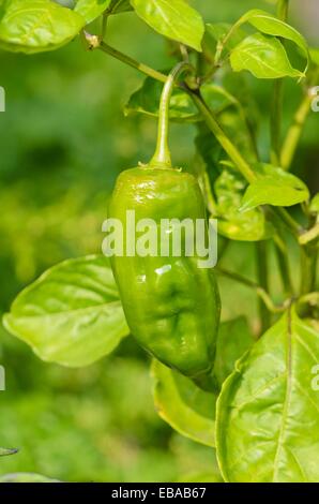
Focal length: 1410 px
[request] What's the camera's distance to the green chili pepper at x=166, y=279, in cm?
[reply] 54
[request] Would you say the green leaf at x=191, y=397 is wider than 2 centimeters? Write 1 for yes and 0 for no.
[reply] 1
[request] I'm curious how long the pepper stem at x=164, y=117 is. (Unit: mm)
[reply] 40
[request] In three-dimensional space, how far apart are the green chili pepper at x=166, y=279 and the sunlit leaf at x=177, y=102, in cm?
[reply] 8
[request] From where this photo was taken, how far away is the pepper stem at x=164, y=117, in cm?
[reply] 53
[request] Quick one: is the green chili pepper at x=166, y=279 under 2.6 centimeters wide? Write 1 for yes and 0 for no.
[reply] 0
